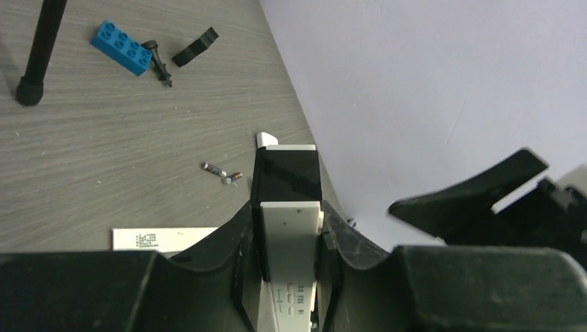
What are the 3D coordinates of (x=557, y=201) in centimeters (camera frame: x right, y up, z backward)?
(19.2, -2.5, -21.5)

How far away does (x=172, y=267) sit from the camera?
4.1 centimetres

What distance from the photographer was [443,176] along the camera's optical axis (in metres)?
0.741

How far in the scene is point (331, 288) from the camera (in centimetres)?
7.5

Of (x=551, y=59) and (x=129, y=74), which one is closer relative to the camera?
(x=129, y=74)

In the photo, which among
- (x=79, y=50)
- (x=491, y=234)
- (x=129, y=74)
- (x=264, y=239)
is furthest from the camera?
(x=129, y=74)

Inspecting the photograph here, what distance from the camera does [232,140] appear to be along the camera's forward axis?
0.526 metres

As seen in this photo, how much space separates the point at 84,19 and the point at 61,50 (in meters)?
0.061

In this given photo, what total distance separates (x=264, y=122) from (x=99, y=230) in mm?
396

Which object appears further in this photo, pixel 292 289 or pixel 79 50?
pixel 79 50

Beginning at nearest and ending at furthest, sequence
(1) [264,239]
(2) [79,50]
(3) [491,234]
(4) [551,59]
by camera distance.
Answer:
(1) [264,239], (3) [491,234], (2) [79,50], (4) [551,59]

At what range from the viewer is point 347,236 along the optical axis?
93 millimetres

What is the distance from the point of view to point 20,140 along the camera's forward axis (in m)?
0.269

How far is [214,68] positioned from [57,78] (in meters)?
0.272

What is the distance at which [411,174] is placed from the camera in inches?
30.35

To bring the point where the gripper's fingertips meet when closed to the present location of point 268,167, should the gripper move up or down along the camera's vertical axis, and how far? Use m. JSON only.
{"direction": "up", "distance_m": 0.018}

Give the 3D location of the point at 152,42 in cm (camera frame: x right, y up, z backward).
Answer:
(-19.2, 17.0, -40.5)

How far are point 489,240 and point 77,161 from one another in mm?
388

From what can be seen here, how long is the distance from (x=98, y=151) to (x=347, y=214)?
66.9 cm

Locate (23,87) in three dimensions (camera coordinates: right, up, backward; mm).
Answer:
(-244, 72, -268)

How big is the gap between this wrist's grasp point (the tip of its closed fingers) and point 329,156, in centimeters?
70.2

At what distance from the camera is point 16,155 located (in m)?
0.263

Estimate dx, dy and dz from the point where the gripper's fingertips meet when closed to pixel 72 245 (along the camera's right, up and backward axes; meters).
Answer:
(-0.203, -0.056, -0.127)

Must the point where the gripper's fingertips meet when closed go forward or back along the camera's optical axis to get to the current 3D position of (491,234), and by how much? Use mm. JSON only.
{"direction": "forward", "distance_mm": 88}

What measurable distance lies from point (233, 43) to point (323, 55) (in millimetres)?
262

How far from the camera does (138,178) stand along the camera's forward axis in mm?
353

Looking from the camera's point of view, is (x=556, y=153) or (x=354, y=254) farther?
(x=556, y=153)
